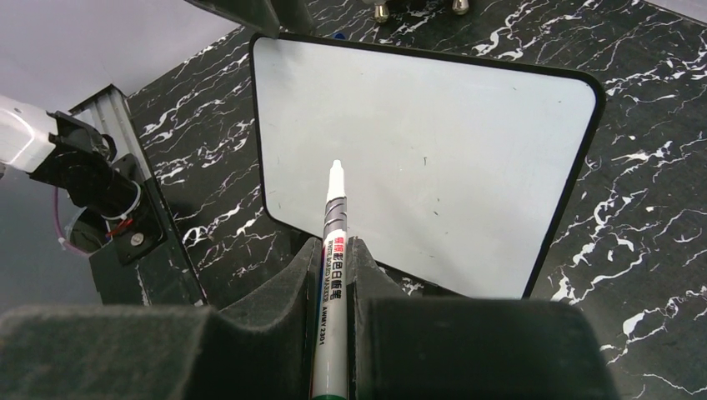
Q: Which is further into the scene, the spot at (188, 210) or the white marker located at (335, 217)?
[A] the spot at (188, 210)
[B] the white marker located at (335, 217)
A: A
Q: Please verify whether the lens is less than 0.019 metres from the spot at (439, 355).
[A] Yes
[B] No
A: B
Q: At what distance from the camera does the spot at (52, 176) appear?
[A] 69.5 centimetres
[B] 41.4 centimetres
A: B
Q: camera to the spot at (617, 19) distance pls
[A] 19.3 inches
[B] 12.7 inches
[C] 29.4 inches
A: A
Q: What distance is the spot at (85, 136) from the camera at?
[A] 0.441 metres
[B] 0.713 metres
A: A
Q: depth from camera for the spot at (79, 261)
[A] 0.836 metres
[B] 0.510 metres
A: B
